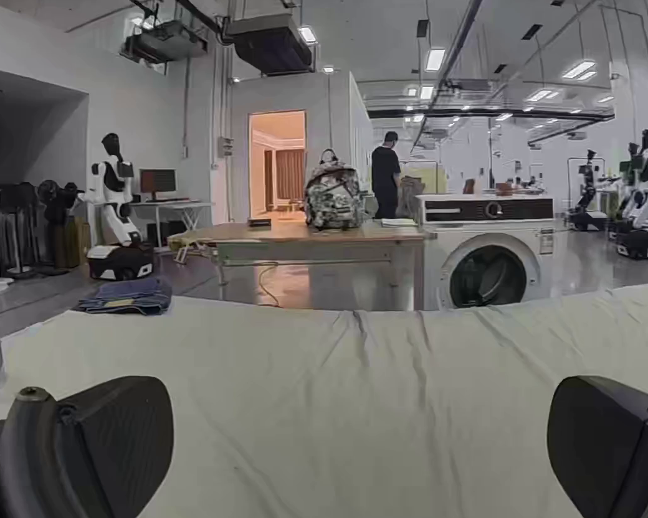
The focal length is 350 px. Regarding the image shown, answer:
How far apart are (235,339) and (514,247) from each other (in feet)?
3.842

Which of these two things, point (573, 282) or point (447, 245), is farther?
point (573, 282)

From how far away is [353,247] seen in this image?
51.38 inches

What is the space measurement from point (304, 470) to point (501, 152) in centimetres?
786.1

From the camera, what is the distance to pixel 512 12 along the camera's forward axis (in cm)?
616.3

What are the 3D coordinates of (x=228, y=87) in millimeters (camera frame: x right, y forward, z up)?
(-1901, 6125, 3226)

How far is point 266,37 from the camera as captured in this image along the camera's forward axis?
466.7cm

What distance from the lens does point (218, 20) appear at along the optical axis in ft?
16.840

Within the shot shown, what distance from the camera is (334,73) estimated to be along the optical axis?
19.506ft

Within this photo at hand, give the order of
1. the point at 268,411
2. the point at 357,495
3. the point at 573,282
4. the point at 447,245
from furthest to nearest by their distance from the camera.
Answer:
the point at 573,282 > the point at 447,245 > the point at 268,411 > the point at 357,495

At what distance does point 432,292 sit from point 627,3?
291.64 inches

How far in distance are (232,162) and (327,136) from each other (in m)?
1.906

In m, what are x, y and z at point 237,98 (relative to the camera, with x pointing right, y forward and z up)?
(-1.747, 6.300, 3.060)

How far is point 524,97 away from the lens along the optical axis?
22.003 feet

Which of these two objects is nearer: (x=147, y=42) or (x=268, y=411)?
(x=268, y=411)

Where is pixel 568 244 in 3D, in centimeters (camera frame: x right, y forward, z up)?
(370.3, 456.2, 11.5)

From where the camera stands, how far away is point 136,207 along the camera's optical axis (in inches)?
199.65

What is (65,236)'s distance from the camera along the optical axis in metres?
3.839

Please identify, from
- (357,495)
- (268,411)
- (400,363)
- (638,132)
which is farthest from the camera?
(638,132)

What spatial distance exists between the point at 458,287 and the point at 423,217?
0.368 m

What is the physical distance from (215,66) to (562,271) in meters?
6.301

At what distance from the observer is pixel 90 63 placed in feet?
12.582
